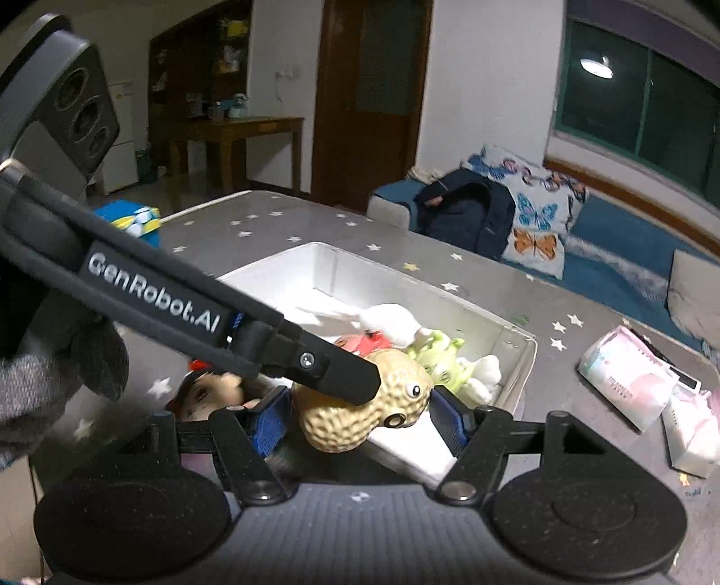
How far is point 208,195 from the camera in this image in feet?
9.981

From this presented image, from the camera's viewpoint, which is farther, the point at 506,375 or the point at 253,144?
the point at 253,144

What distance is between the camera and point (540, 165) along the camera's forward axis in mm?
1628

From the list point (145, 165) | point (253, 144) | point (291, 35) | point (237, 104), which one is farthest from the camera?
point (145, 165)

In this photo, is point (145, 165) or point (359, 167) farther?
point (145, 165)

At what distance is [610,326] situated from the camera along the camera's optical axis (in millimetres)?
448

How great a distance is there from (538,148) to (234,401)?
2038 mm

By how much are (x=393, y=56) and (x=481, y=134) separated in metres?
0.972

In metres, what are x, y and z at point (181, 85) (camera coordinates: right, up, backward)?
(-2.245, 2.843, -3.048)

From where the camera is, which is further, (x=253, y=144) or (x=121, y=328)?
(x=253, y=144)

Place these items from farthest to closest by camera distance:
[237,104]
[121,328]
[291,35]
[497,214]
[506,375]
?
[237,104]
[291,35]
[497,214]
[121,328]
[506,375]

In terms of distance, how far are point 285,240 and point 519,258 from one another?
1174 mm

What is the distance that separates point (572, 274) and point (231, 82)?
3.402 metres

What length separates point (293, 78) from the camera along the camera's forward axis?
7.200 feet

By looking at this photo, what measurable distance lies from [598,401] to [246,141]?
328.6 cm

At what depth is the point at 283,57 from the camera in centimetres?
212.7

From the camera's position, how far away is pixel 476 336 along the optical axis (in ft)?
1.069

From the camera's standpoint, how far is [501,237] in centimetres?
125.2

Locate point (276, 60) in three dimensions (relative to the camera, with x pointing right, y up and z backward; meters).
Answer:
(-0.704, 2.113, -2.175)

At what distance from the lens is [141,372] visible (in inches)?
11.73

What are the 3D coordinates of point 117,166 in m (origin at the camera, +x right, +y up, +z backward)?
(-3.085, 1.853, -3.133)

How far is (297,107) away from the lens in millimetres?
2317

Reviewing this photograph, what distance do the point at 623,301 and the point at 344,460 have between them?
1.610 meters
